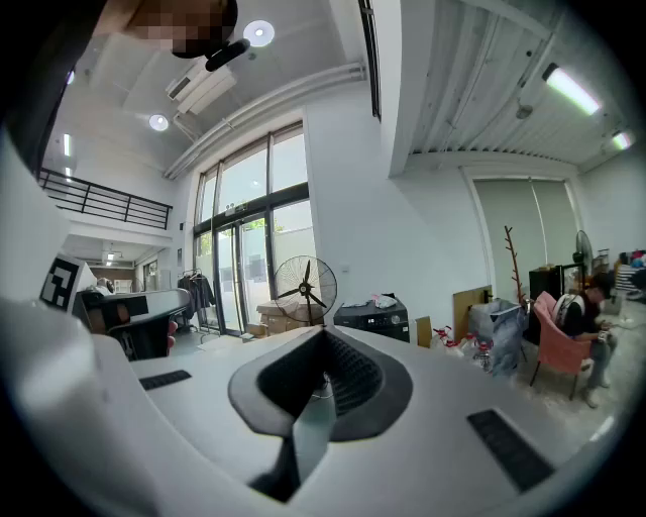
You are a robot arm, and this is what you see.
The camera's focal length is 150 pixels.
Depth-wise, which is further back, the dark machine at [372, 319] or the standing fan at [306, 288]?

the standing fan

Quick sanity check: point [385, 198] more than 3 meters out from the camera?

no

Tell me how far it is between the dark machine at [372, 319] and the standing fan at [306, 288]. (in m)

approximately 1.0 meters

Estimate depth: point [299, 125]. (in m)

approximately 3.0 meters

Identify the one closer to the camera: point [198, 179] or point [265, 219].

point [265, 219]

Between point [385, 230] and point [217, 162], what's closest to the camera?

point [385, 230]

